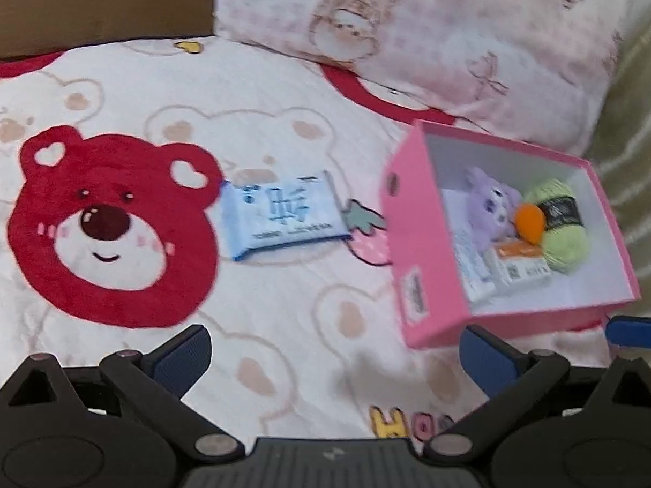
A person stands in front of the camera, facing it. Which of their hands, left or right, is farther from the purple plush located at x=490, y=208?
Right.
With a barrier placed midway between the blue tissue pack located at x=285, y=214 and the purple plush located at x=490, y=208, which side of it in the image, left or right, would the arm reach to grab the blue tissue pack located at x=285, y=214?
Left.
